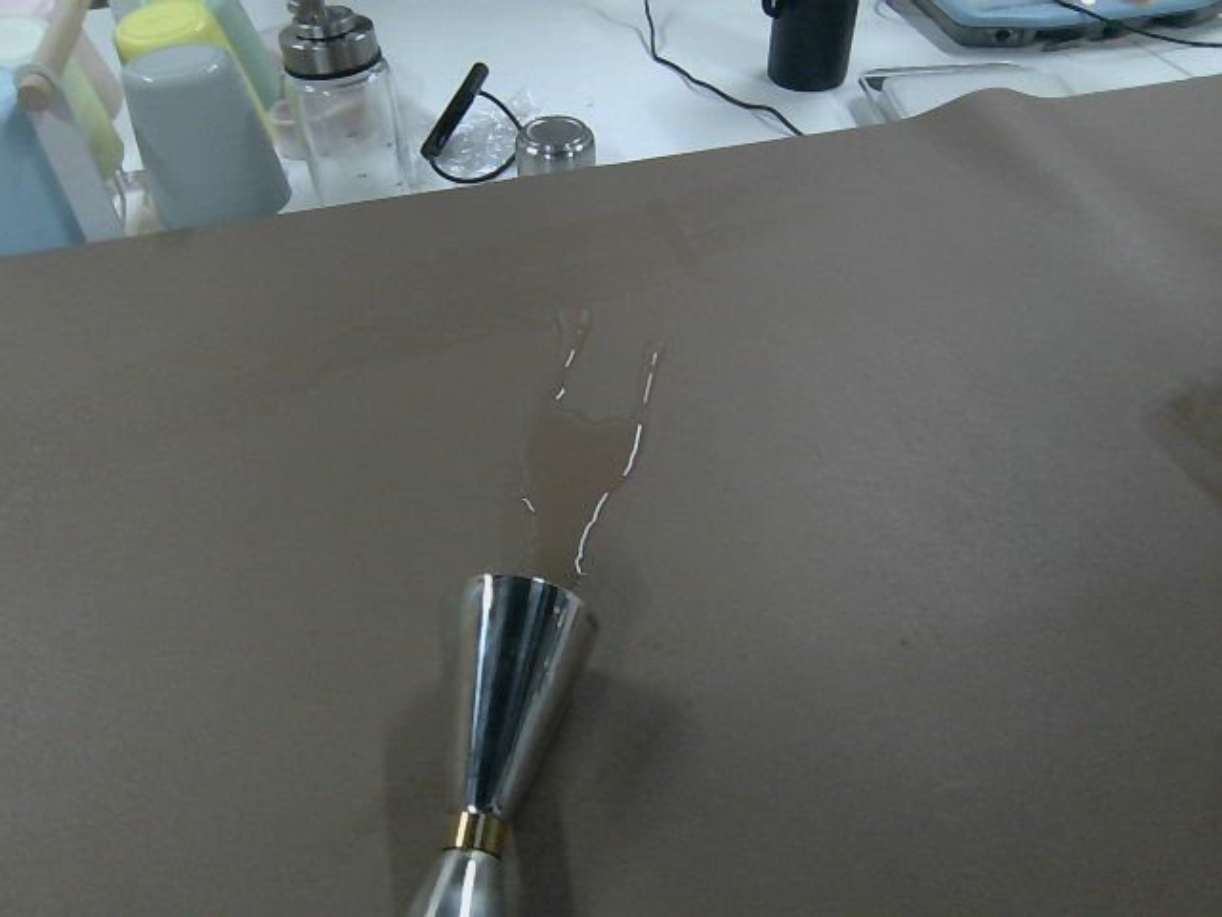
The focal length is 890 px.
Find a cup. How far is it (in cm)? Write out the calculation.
Pixel: (812, 29)
Opposite edges: (770, 45), (850, 45)
Span in pixels = 850 - 770 = 80 px
True span ≈ 6.8 cm
Distance from the camera = focal length × true span / span in pixels = 890 × 6.8 / 80 = 75.7 cm
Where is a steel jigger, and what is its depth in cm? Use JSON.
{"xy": [520, 639], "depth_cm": 23.9}
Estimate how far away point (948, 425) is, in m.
0.345
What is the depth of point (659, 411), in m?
0.354
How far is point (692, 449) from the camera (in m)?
0.340
